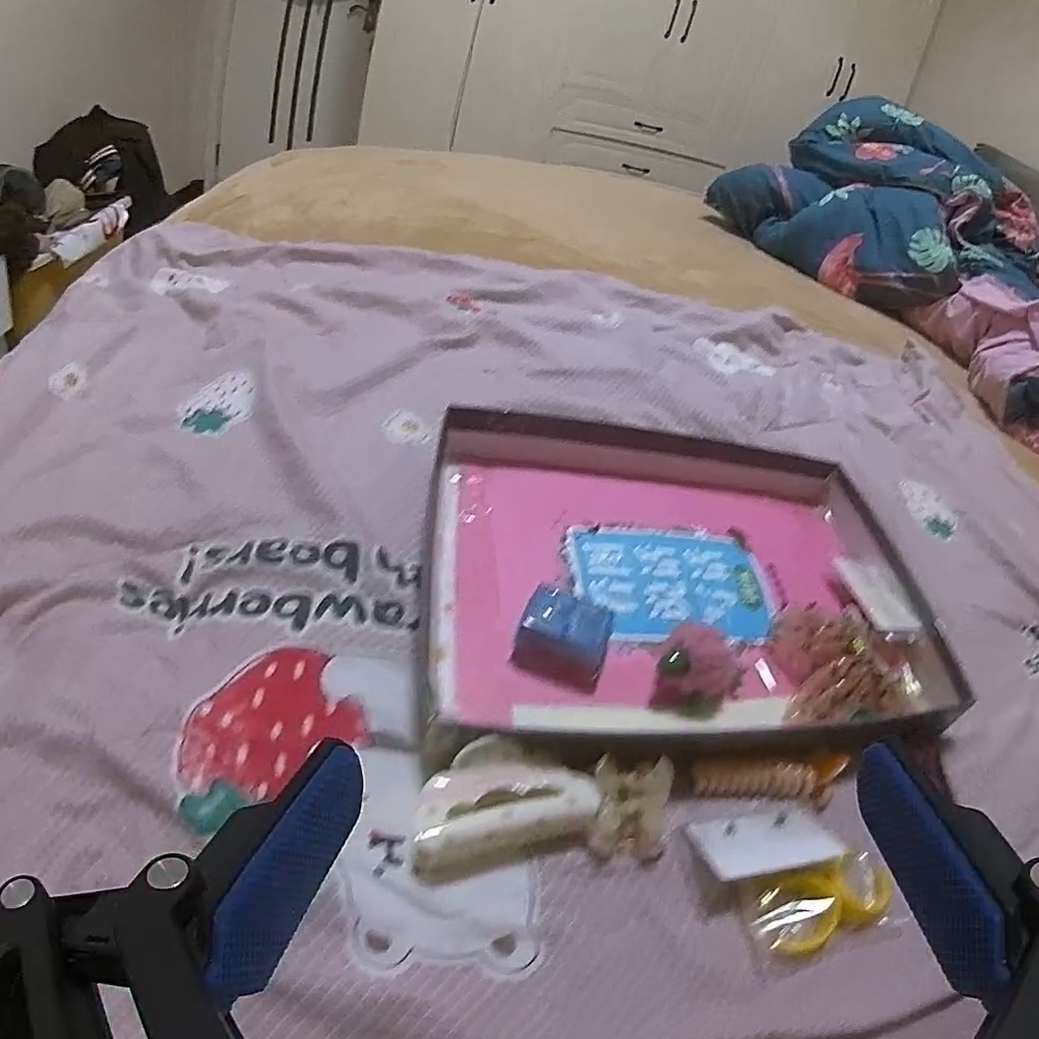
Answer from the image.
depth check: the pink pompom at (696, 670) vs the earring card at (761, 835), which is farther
the pink pompom
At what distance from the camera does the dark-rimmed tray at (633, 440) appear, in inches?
16.5 in
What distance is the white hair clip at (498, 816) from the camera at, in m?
0.217 m
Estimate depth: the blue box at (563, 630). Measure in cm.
29.1 cm
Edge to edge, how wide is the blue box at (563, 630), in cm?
4.4 cm
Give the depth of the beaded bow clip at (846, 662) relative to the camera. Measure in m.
0.326 m
